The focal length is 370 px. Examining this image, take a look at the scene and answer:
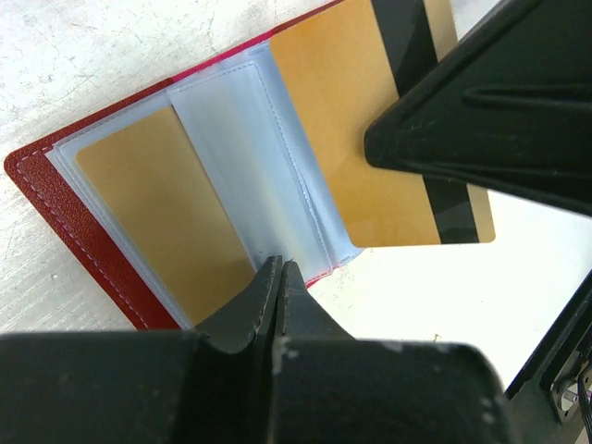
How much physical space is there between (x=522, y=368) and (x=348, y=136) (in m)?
0.280

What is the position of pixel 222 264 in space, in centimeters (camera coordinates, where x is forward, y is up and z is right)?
(14.2, -1.5, -2.8)

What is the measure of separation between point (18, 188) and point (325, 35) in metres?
0.103

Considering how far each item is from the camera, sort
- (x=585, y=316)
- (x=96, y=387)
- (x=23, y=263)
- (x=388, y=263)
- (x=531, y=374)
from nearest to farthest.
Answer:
(x=96, y=387), (x=23, y=263), (x=388, y=263), (x=531, y=374), (x=585, y=316)

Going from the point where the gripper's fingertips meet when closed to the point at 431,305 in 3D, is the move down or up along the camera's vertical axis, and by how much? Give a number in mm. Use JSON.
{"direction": "down", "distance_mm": 31}

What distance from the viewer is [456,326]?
0.769ft

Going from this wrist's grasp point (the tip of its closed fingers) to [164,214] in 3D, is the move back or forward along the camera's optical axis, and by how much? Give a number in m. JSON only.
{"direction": "back", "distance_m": 0.022}

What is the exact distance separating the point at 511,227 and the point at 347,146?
184 mm

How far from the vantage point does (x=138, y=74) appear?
122mm

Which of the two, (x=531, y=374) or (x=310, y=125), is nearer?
(x=310, y=125)

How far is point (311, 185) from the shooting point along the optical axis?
0.504ft

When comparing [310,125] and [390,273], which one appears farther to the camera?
[390,273]

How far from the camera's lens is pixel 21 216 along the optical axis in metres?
0.112

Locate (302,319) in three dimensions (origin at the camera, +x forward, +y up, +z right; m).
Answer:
(0.086, -0.022, 0.002)

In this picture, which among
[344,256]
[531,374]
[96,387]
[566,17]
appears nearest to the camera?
[96,387]

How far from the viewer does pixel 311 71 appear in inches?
4.46

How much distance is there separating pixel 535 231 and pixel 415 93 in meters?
0.226

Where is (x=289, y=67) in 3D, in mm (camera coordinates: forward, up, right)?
(116, 51, -1)

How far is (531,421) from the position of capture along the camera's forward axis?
309 millimetres

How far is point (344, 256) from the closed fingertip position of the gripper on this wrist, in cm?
3.7

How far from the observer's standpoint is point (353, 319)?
0.189 meters

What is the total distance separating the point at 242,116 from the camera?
13.5cm

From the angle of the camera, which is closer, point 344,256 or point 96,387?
point 96,387

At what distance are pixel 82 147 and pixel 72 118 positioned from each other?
0.035 feet

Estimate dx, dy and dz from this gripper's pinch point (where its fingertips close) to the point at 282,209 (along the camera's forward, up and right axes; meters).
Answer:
(0.001, 0.024, 0.000)

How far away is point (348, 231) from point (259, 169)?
42mm

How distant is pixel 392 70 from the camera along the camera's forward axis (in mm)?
102
